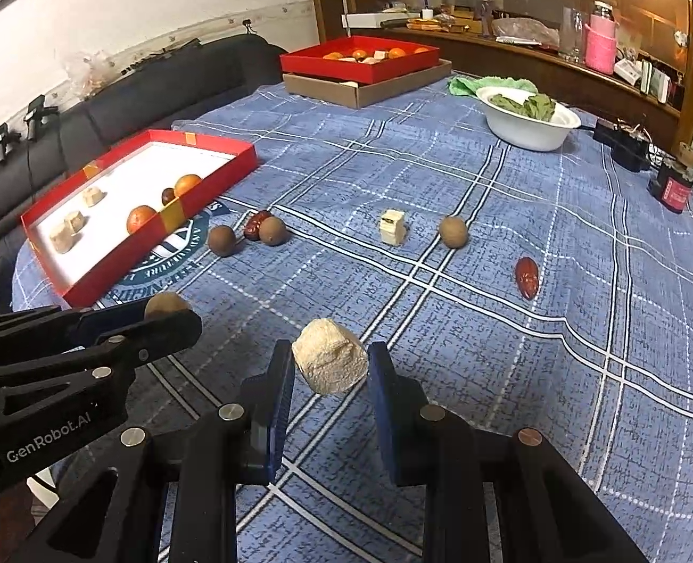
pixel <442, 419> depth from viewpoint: 7.7 cm
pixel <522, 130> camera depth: 32.6 cm
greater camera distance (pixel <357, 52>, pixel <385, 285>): pixel <357, 52>
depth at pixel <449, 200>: 28.2 cm
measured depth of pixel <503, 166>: 32.0 cm
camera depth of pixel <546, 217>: 25.7 cm
